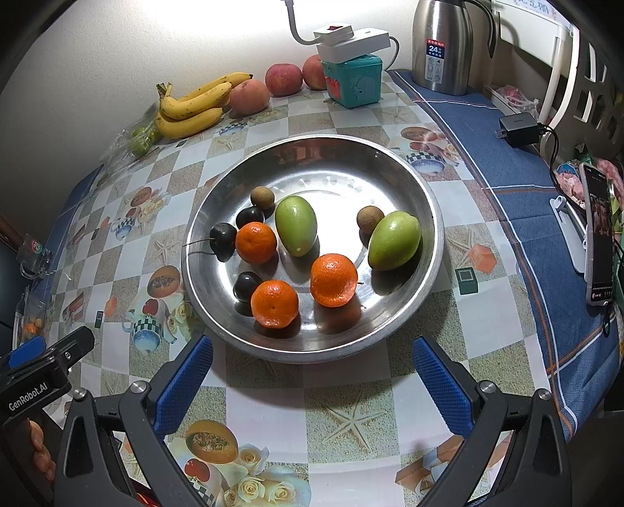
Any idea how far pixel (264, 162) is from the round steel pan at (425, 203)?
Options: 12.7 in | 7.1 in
7.1 in
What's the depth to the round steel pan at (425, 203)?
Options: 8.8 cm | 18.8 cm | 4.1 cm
18.8 cm
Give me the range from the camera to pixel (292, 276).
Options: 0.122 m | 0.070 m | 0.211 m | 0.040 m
0.211 m
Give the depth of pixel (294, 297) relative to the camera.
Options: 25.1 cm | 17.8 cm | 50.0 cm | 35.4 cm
17.8 cm
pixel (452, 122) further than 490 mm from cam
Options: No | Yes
No
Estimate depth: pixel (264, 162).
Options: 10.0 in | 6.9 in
10.0 in
